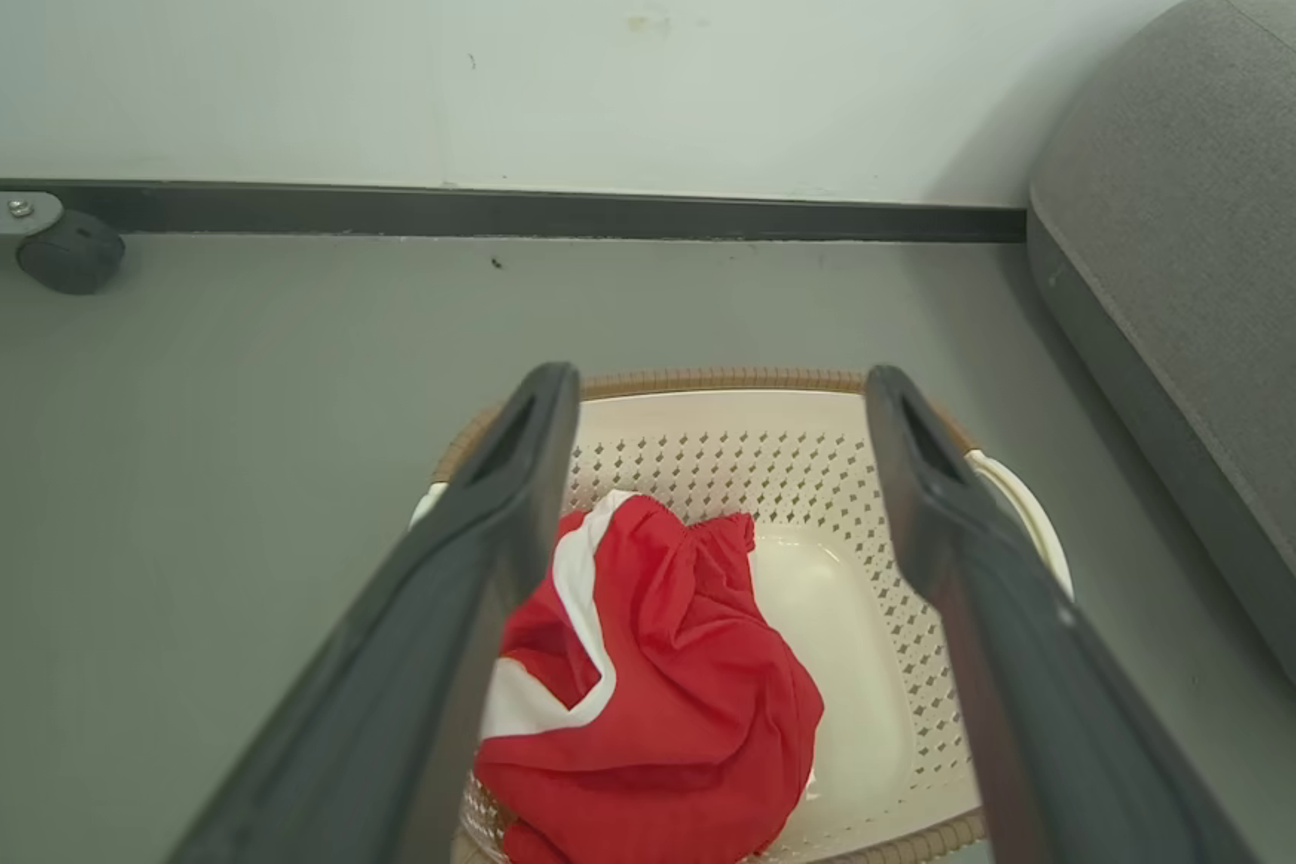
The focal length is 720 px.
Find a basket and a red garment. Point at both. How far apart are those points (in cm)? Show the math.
Basket: pixel (714, 438), depth ~ 42.8 cm
Red garment: pixel (668, 780), depth ~ 35.0 cm
Offset in the image plane ~ 16.3 cm
Depth offset = 42.8 - 35.0 = 7.8 cm
Straight-line distance = sqrt(offset in the image plane**2 + depth offset**2) = sqrt(16.3**2 + 7.8**2) = 18.1 cm
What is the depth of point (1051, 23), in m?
0.582
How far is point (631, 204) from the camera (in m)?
0.638
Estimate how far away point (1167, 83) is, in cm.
51.3
